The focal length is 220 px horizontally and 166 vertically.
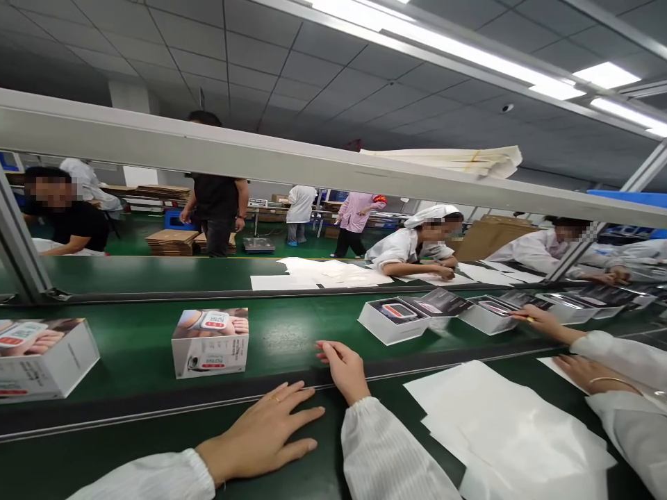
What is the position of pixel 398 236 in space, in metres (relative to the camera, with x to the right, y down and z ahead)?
(0.336, -0.092, 1.231)

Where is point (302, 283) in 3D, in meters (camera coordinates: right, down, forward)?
(-0.117, 0.167, 0.804)

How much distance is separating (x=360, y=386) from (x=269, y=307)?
1.250ft

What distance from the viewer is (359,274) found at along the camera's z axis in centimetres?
100.2

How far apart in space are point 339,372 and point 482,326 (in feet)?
1.86

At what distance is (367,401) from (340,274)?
0.64 meters

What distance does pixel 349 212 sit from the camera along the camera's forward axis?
10.160 ft

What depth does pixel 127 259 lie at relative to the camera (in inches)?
60.21

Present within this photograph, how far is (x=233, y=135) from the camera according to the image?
0.20 m

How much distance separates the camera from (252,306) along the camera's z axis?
654 millimetres

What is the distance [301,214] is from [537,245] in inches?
101.86

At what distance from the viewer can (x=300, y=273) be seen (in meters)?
0.91

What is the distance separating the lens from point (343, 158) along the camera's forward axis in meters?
0.26

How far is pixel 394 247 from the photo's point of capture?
1.18 meters

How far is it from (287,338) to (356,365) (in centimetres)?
19.3

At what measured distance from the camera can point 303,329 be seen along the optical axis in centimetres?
57.5

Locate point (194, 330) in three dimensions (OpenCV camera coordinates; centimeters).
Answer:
(-23.5, 18.1, 33.6)
